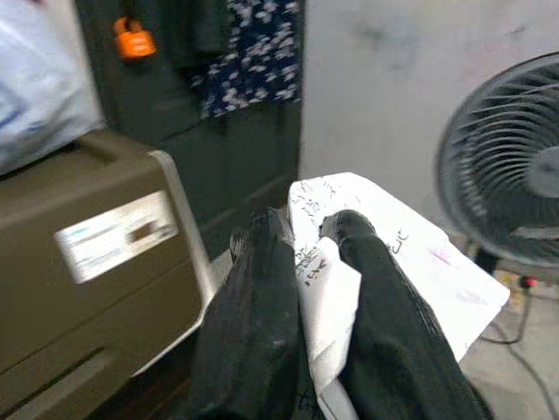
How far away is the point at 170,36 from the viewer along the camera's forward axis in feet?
2.949

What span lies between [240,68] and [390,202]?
106.1 centimetres

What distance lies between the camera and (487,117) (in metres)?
0.470

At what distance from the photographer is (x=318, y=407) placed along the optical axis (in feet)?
0.211

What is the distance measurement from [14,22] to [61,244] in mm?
255

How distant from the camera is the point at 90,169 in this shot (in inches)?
15.33

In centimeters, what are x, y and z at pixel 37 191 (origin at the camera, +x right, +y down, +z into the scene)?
(-21.2, -1.6, 32.0)

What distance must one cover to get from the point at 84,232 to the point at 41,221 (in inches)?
1.38

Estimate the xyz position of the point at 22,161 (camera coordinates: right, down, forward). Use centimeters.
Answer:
(-27.4, -5.2, 38.7)

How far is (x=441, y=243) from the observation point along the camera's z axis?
0.343 feet

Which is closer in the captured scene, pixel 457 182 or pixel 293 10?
pixel 457 182

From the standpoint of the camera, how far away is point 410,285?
0.219 feet

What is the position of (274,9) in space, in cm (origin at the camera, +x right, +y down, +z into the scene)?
(-1.8, -60.1, 109.6)

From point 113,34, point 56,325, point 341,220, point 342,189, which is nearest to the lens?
point 341,220

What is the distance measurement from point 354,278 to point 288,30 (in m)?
1.217

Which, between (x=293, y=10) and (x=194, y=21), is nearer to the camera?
(x=194, y=21)

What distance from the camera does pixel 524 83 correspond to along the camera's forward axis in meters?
0.443

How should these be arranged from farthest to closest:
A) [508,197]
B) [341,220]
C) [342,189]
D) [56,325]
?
1. [508,197]
2. [56,325]
3. [342,189]
4. [341,220]

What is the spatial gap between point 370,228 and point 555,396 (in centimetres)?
117.4

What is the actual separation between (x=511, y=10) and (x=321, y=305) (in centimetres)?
129.0

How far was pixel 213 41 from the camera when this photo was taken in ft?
2.786

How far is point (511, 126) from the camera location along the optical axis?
0.467 m

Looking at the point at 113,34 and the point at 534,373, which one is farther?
the point at 534,373
